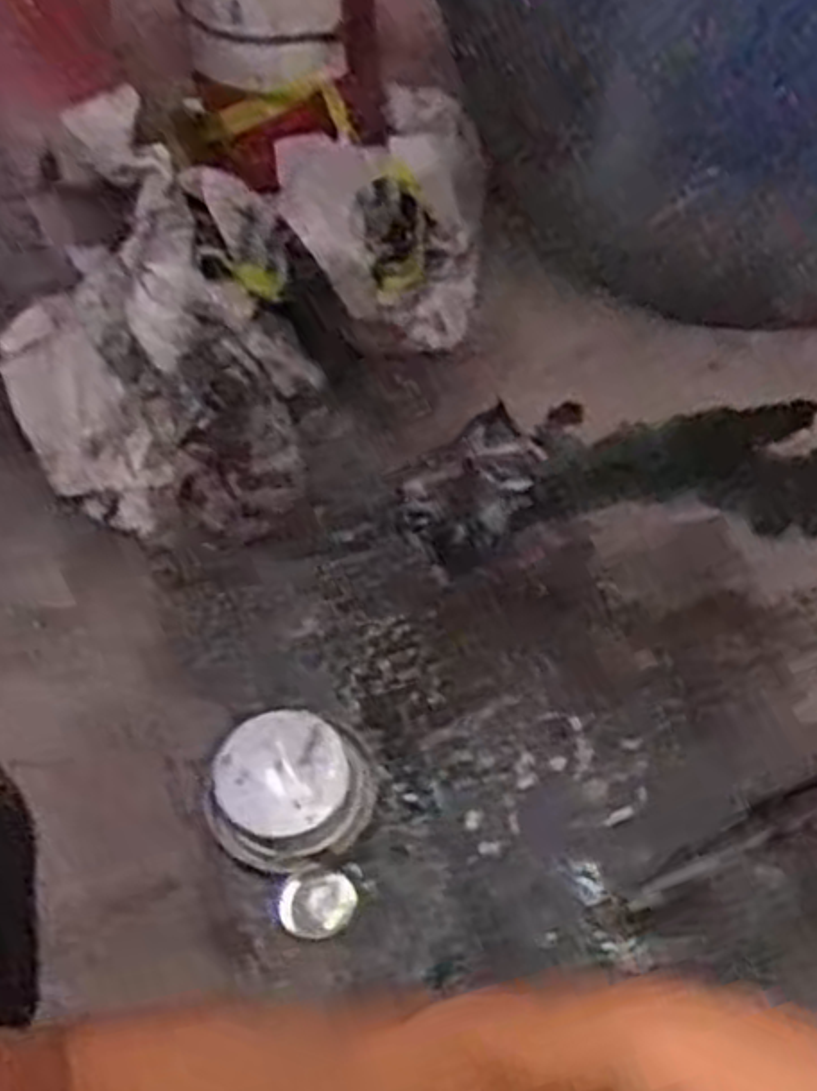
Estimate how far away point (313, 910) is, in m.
0.742
